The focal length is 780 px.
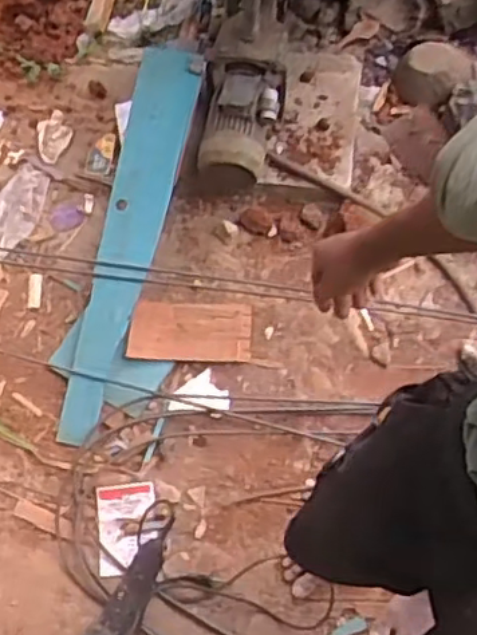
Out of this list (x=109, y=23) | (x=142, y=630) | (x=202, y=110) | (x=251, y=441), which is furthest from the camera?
(x=109, y=23)

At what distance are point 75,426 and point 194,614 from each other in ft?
1.419

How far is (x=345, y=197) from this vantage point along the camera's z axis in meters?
1.783

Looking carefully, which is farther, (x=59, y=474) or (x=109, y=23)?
(x=109, y=23)

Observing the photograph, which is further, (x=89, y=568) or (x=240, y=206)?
(x=240, y=206)

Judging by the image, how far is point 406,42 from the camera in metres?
2.032

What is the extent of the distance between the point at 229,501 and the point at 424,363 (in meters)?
0.498

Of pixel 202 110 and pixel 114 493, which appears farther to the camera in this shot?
pixel 202 110

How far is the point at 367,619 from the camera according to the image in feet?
4.685

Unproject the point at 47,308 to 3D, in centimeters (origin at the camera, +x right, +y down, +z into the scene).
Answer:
(-42.0, -1.9, 171.8)

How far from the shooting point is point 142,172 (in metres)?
1.695

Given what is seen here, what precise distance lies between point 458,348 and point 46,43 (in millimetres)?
1268

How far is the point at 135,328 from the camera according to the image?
1652 millimetres

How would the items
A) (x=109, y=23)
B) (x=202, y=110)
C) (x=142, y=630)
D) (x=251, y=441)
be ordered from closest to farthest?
(x=142, y=630), (x=251, y=441), (x=202, y=110), (x=109, y=23)

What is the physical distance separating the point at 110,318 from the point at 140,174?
0.321 metres

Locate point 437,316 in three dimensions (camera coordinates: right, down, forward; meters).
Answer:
(0.414, -0.001, 1.642)

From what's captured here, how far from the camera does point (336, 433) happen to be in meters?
1.569

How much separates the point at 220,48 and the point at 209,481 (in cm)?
92.0

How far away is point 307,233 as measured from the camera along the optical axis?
175.1cm

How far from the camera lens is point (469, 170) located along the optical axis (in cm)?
37.4

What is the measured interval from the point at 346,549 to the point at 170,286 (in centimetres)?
95.4

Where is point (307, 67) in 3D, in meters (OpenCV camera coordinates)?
(0.166, -0.602, 1.888)

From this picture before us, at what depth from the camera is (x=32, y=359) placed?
166.4cm
